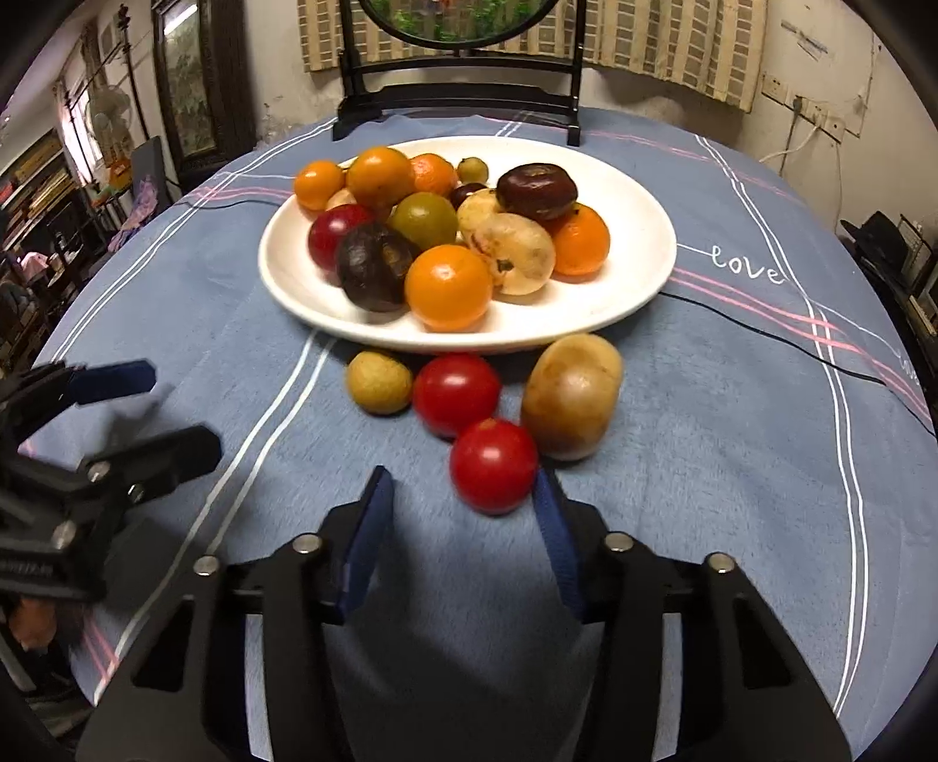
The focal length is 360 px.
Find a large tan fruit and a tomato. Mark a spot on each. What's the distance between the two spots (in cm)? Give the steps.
Large tan fruit: at (571, 395), depth ≈ 10.6 cm
Tomato: at (456, 394), depth ≈ 12.5 cm
Difference across the image ≈ 3.5 cm
Depth difference = 12.5 − 10.6 = 1.9 cm
Total distance = √(difference across the image² + depth difference²) = √(3.5² + 1.9²) = 4.0 cm
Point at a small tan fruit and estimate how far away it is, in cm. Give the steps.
Position in the image: (378, 381)
Edges: (373, 415), (384, 354)
Size in pixels = √((384 − 373)² + (415 − 354)²) = 62 px
Actual size ≈ 2.5 cm
Depth = focal length × actual size ÷ size in pixels = 360 × 2.5 ÷ 62 = 14.5 cm
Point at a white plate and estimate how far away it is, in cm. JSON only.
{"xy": [616, 281], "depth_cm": 17.8}
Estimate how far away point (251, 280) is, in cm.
20.7
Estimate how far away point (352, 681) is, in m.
0.084
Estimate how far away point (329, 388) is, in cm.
15.5
